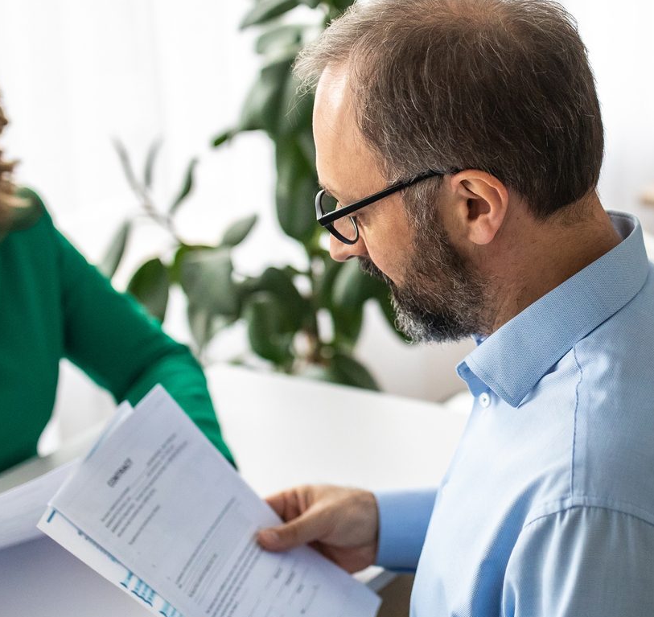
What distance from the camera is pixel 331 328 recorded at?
310 centimetres

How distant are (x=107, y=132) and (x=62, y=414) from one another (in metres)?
0.69

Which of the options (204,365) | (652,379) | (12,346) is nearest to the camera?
(652,379)

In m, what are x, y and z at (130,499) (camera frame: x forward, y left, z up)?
(1.35, 0.22, -0.21)

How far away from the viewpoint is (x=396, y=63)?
3.45ft

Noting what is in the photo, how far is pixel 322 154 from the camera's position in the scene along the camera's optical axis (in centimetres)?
115

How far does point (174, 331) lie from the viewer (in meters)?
3.22

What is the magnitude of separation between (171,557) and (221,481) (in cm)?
15

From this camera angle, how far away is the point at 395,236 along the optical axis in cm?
113

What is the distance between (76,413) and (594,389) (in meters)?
2.08

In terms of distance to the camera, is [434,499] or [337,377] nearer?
[434,499]

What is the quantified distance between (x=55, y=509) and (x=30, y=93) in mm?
1701

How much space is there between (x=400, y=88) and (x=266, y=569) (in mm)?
644

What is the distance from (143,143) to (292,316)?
66 cm

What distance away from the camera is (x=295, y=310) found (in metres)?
2.73

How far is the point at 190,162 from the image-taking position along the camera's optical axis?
292 centimetres

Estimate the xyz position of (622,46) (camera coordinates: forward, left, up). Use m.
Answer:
(4.86, -1.18, 1.05)

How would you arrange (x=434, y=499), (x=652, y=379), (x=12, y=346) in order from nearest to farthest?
1. (x=652, y=379)
2. (x=434, y=499)
3. (x=12, y=346)

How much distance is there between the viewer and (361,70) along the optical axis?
1079mm

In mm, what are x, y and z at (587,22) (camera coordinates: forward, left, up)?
(4764, -1023, 1124)

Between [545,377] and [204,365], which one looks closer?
[545,377]

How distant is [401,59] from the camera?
1051mm
